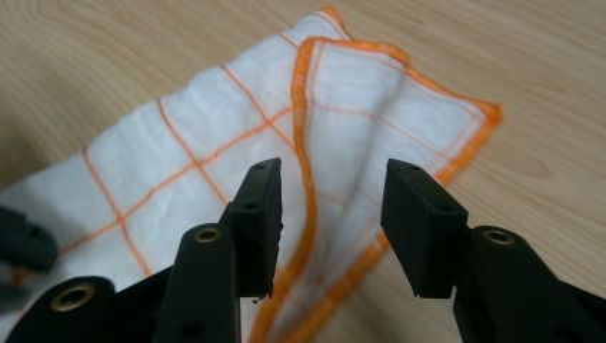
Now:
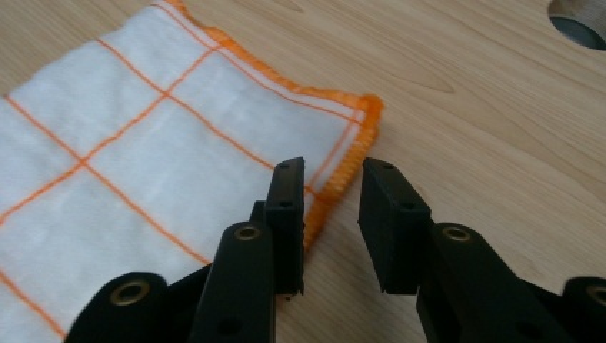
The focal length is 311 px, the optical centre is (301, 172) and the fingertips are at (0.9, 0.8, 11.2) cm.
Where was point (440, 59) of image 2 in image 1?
[549, 65]
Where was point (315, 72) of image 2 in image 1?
[438, 68]
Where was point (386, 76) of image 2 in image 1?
[501, 76]
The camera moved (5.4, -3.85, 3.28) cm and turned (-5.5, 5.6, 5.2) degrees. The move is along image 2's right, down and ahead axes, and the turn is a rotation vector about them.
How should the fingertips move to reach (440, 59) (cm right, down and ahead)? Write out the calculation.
Match in image 1: (549, 65)
Lens distortion: small
Without the rotation = (549, 65) rotated by (5.5, -5.6, -5.2) degrees = (500, 19)
Parallax in x = 500 − 440 = 60 px
Pixels from centre = 500 − 301 = 199 px
Depth = (focal length × move right − pixels from centre × move ahead) ÷ parallax = (311 × 5.4 − 199 × 3.28) ÷ 60 = (1679.4 − 652.72) ÷ 60 = 1026.68 ÷ 60 = 17.1 cm
Right of the camera = (x − centre x) × depth ÷ focal length = (440 − 301) × 17.1 ÷ 311 = 7.6 cm
Down from the camera = (y − centre y) × depth ÷ focal length = (59 − 172) × 17.1 ÷ 311 = -6.2 cm
Offset = (right, down, depth) − fingertips = (7.6, -6.2, 17.1) − (0.9, 0.8, 11.2) = (6.7, -7.0, 5.9) cm
Is that point where the fingertips would close? no
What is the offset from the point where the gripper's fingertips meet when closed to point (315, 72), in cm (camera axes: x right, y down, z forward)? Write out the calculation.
Match in image 1: (438, 68)
Lens distortion: small
Without the rotation = (438, 68) rotated by (5.5, -5.6, -5.2) degrees = (396, 27)
Parallax in x = 396 − 315 = 81 px
Pixels from centre = 396 − 301 = 95 px
Depth = (focal length × move right − pixels from centre × move ahead) ÷ parallax = (311 × 5.4 − 95 × 3.28) ÷ 81 = (1679.4 − 311.6) ÷ 81 = 1367.8 ÷ 81 = 16.9 cm
Right of the camera = (x − centre x) × depth ÷ focal length = (315 − 301) × 16.9 ÷ 311 = 0.8 cm
Down from the camera = (y − centre y) × depth ÷ focal length = (72 − 172) × 16.9 ÷ 311 = -5.4 cm
Offset = (right, down, depth) − fingertips = (0.8, -5.4, 16.9) − (0.9, 0.8, 11.2) = (-0.1, -6.2, 5.7) cm
Is that point where the fingertips would close? no
